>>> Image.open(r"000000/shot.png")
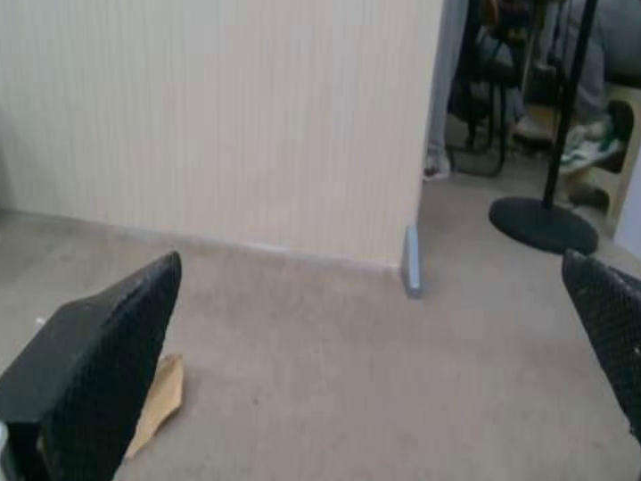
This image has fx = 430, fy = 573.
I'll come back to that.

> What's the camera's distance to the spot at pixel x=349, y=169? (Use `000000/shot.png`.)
1210 mm
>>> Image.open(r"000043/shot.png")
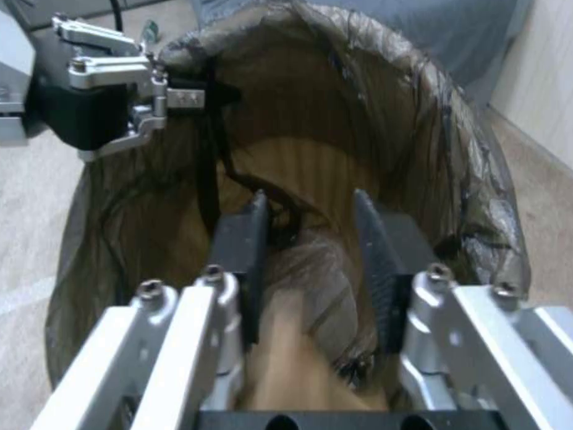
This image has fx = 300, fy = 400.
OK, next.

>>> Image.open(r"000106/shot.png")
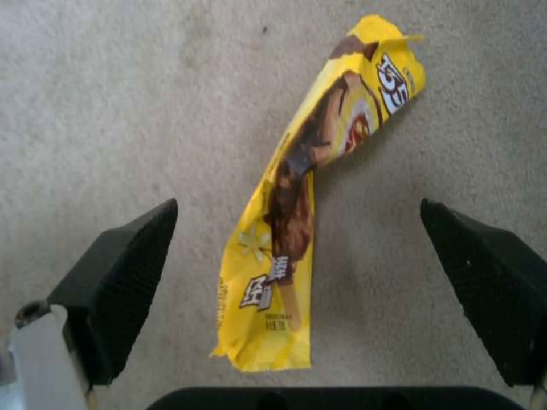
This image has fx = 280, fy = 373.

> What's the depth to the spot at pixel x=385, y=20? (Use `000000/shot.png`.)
1081 mm
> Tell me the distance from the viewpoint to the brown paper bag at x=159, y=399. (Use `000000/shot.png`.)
739 mm
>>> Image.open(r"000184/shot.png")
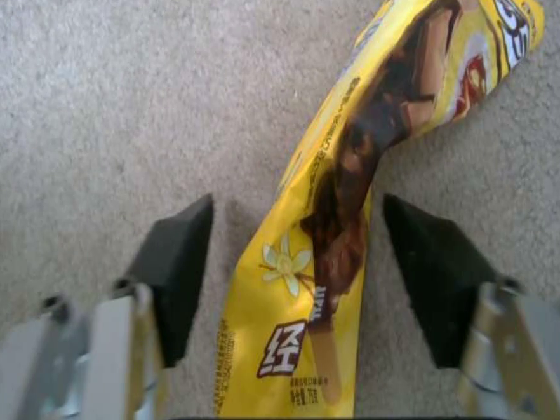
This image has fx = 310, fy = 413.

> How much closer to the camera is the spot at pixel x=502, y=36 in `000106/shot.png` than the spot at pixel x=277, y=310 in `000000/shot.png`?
859 mm
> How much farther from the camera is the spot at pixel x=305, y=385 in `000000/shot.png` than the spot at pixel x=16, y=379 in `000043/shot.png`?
298 mm
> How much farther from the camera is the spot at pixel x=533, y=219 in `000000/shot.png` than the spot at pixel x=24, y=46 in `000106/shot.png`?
1462 mm
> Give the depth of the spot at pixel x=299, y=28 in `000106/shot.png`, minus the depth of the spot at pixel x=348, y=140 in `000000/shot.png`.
-996 mm
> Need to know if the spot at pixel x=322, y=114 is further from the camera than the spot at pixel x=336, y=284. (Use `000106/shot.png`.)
no
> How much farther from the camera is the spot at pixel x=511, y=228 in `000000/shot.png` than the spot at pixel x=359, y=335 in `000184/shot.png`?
1441 mm
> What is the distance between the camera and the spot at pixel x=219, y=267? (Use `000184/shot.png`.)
136 mm
